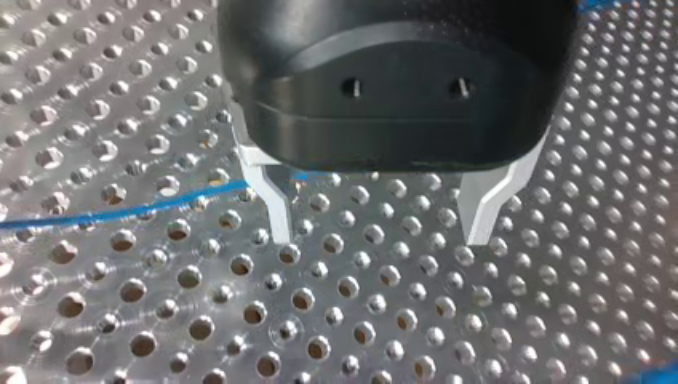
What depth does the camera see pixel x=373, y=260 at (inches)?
8 inches.
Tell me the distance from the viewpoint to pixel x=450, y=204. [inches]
9 inches.
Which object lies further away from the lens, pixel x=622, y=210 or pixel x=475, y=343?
Pixel x=622, y=210.
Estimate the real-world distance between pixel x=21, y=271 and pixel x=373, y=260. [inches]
5 inches.
